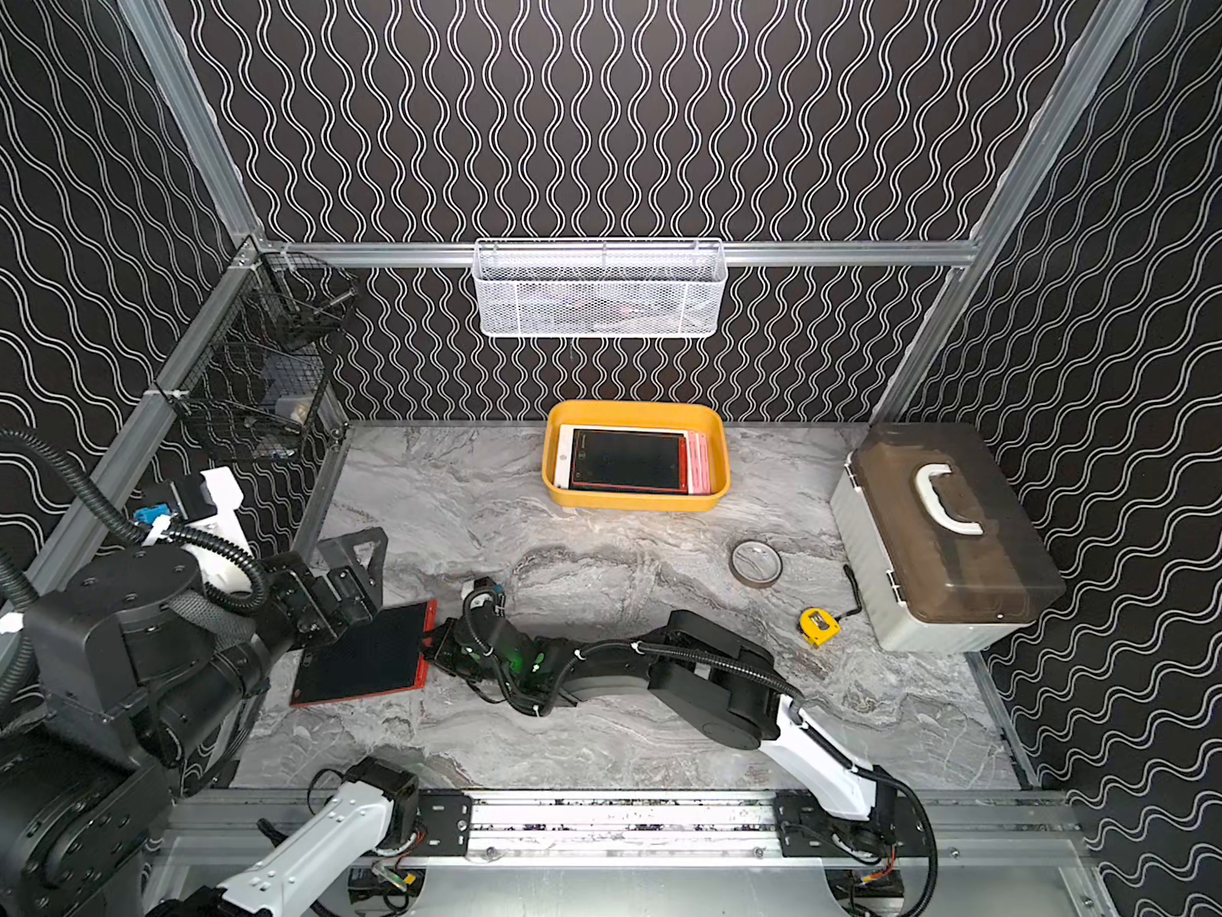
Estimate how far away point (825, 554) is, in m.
1.032
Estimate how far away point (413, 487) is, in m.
1.123
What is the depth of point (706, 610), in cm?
97.1
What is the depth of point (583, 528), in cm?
106.1
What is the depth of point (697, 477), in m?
1.111
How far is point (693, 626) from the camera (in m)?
0.591
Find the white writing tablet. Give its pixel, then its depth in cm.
(566, 434), 118.0 cm
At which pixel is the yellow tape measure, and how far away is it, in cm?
(819, 629), 91.5 cm
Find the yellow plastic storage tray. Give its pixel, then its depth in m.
(709, 419), 1.152 m
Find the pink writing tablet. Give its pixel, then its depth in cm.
(699, 469), 112.5 cm
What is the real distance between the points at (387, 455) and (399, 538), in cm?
21.1
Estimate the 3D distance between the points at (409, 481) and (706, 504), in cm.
58.0
